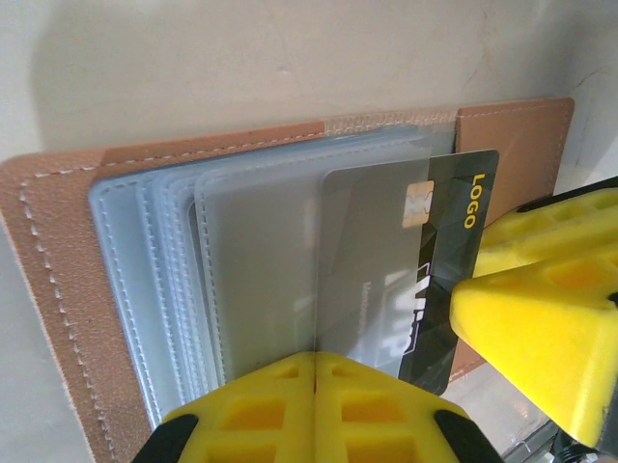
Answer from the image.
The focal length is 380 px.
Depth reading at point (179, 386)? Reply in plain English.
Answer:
The depth is 78 mm.
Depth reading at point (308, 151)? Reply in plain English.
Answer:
The depth is 72 mm.
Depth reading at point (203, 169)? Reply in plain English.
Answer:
The depth is 64 mm.
